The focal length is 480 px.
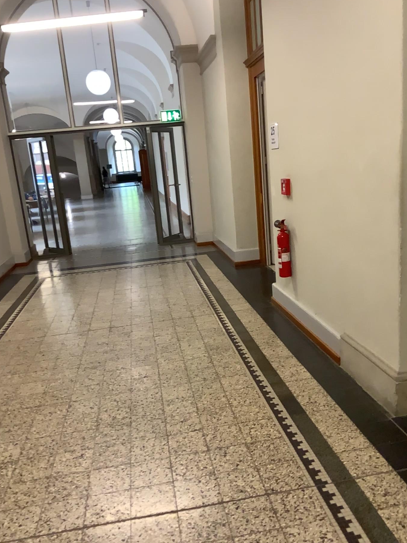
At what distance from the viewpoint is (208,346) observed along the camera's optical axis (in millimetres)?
3882

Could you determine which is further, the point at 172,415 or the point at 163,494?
the point at 172,415

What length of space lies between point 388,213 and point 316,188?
3.36 feet

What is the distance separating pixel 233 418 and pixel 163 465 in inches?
21.4

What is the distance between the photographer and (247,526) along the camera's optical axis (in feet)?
6.39

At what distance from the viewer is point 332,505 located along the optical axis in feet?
6.59

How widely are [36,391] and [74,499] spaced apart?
1.28 metres

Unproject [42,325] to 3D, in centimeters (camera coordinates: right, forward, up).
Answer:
(-157, 467, -53)

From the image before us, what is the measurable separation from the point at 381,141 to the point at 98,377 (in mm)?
2428

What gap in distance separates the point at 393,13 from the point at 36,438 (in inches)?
114

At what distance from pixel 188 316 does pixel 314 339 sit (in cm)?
134

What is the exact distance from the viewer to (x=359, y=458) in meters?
2.30

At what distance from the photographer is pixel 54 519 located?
2087 mm

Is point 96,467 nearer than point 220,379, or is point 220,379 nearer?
point 96,467

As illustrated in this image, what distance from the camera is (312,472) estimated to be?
2.22m

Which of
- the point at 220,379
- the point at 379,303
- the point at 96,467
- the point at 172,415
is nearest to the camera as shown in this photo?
the point at 96,467

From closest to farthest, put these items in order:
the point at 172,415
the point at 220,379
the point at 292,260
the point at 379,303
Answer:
1. the point at 379,303
2. the point at 172,415
3. the point at 220,379
4. the point at 292,260

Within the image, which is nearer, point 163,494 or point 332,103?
point 163,494

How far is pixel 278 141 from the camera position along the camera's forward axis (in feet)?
13.8

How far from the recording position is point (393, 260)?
8.14 feet

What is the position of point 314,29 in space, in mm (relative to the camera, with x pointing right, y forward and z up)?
(723, 3108, 1574)

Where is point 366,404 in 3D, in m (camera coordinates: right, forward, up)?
(0.95, 2.77, -0.77)

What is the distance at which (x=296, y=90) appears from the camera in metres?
3.60
